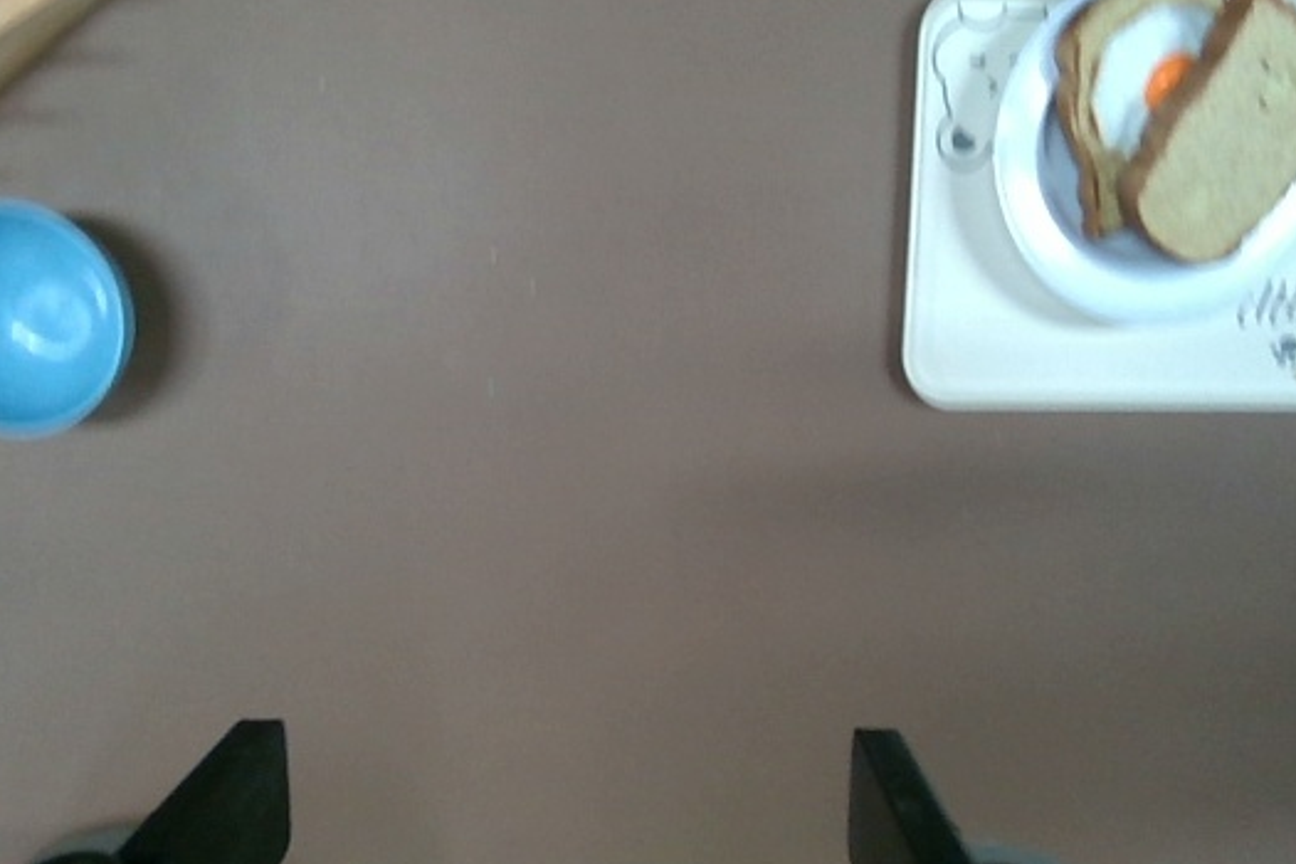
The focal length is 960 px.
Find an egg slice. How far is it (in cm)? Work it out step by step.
Pixel: (1149, 55)
Edge pixels: (1109, 45), (1173, 87)
Size in pixels = sqrt((1173 - 1109)**2 + (87 - 45)**2) = 77 px
Actual size ~ 4.6 cm
Depth = focal length * actual size / size in pixels = 960 * 4.6 / 77 = 57.4 cm
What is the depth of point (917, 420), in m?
0.647
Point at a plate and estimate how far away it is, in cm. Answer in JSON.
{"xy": [1114, 277], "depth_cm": 63.6}
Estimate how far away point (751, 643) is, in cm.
66.4
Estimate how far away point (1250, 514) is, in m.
0.664
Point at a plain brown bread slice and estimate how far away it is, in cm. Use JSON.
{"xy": [1270, 87], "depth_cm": 55.0}
